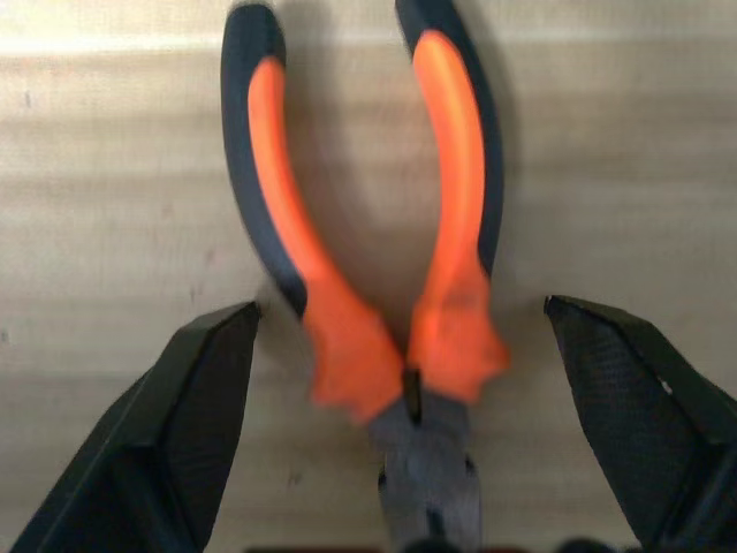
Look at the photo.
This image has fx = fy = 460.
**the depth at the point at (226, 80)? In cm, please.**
roughly 8.6cm

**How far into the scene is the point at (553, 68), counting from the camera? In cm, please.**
roughly 9.8cm

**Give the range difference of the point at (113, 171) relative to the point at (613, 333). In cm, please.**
roughly 2.3cm

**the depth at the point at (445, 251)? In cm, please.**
roughly 9.1cm

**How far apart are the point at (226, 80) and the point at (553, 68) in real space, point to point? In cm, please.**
roughly 6.9cm

